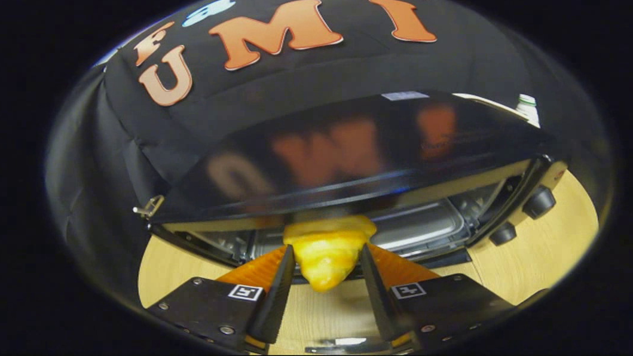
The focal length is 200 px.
Let me know the depth of the point at (228, 302). (Unit: metres) Digits only.
=> 0.062
depth of the point at (208, 92)
(Unit: metres) Digits only.
=> 0.567
what is distance of the point at (370, 209) to the camera
(Unit: metres) Digits only.
=> 0.106
